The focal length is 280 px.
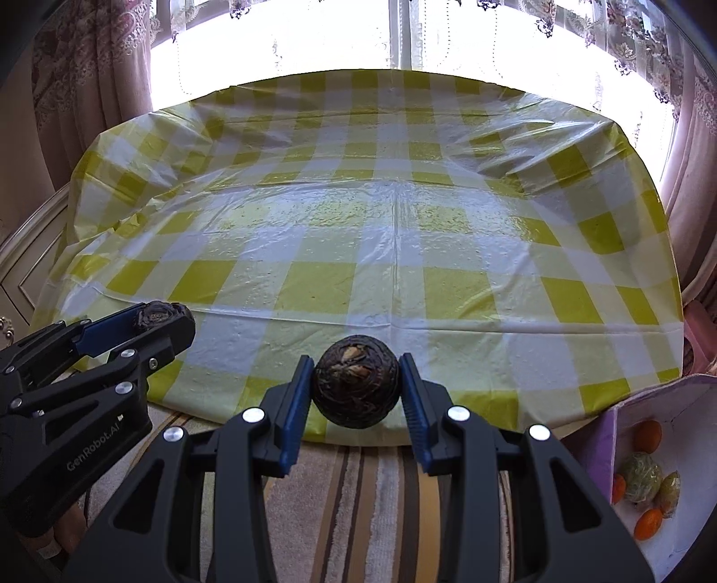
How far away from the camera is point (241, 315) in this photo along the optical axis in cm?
19.8

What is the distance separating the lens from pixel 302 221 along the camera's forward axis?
0.931 ft

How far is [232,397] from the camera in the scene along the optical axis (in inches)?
5.94

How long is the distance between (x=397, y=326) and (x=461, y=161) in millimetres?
357

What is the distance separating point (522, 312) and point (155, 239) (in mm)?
420

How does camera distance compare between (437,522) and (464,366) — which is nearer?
(437,522)

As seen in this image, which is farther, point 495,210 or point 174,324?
point 495,210

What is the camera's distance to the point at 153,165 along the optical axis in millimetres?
387

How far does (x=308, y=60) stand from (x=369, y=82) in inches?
6.82

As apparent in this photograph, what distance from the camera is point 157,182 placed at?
0.397 metres

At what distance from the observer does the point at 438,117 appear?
448mm

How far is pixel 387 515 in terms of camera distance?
0.098m

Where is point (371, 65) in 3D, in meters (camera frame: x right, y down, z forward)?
(0.035, -0.583, 0.520)

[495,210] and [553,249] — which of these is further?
[495,210]

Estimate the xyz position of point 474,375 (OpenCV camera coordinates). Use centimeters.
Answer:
(7.2, 5.0, 15.5)

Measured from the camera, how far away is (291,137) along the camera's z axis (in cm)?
47.7

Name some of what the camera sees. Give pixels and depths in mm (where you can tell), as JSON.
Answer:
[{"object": "rounder dark water chestnut", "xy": [356, 388]}, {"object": "pale purple box", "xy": [688, 437]}, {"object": "striped cushion", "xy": [372, 489], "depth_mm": 112}]

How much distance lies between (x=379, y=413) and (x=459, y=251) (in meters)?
0.184
